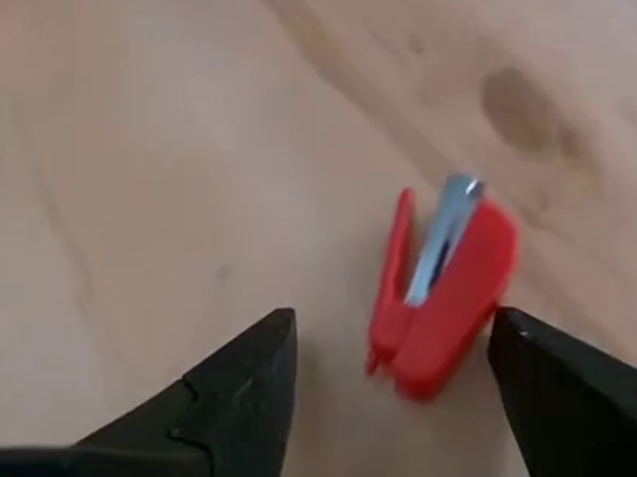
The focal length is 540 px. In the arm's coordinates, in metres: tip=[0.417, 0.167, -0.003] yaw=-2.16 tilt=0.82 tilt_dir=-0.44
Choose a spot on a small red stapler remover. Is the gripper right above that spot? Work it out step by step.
Small red stapler remover: pixel (433, 311)
Going straight down, the gripper lands at: (401, 328)
Error right in the picture ≈ 0.007 m
Error up in the picture ≈ 0.001 m
Picture right, in the arm's axes = (cos(yaw), sin(yaw)) = (cos(-2.16), sin(-2.16)) = (-0.556, -0.831)
Picture up, in the arm's axes = (-sin(yaw), cos(yaw)) = (0.831, -0.556)
Move = error right × picture right + error up × picture up = 0.007 × (-0.556, -0.831) + 0.001 × (0.831, -0.556) = (-0.003, -0.006) m
Goal = tip + move = (0.417, 0.167) + (-0.003, -0.006) = (0.414, 0.161) m
Distance to move = √((-0.003)² + (-0.006)²) = 0.007 m
Lined up (within 0.02 m)? 0.007 < 0.02, so yes
